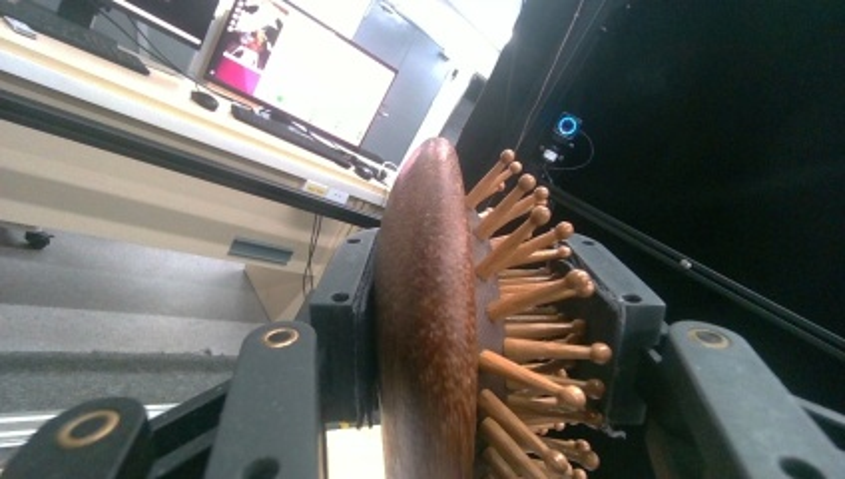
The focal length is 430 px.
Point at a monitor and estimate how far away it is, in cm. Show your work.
Location: (283, 60)
Edges: (224, 31), (379, 105)
Size in pixels = sqrt((379 - 224)**2 + (105 - 31)**2) = 172 px
Actual size ~ 59.6 cm
Depth = focal length * actual size / size in pixels = 430 * 59.6 / 172 = 149.0 cm
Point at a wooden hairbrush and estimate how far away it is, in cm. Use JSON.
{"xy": [491, 374], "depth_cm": 8.3}
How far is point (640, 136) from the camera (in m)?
1.27
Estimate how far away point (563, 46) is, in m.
1.30
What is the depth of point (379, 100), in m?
1.75
